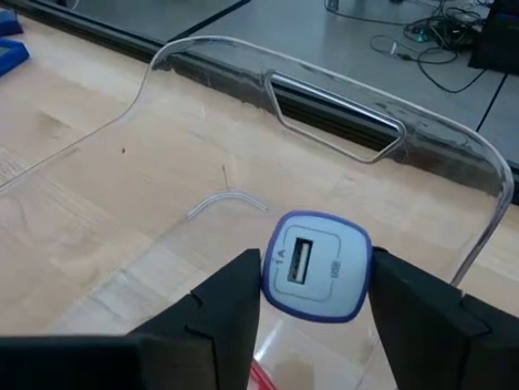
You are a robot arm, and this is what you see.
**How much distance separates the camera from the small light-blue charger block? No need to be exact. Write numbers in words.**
Ten centimetres

